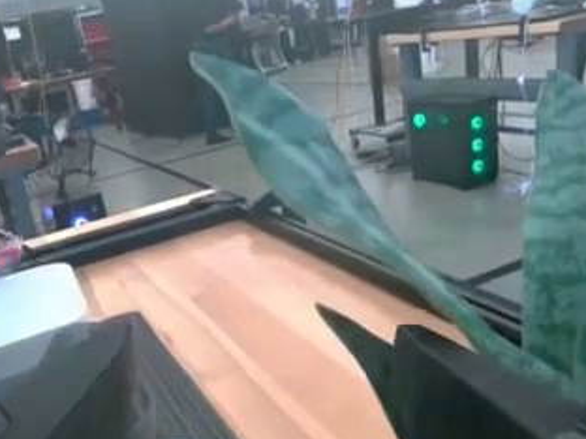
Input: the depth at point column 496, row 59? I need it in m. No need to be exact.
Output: 4.0 metres
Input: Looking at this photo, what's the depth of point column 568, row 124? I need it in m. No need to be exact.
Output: 0.2 metres
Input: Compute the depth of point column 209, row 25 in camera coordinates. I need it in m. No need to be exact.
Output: 4.9 metres
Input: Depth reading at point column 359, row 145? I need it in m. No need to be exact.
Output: 5.0 metres
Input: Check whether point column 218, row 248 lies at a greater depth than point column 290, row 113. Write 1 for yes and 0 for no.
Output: 1
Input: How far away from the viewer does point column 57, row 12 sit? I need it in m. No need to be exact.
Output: 4.6 metres
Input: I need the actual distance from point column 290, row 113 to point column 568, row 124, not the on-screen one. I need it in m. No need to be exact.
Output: 0.1 metres
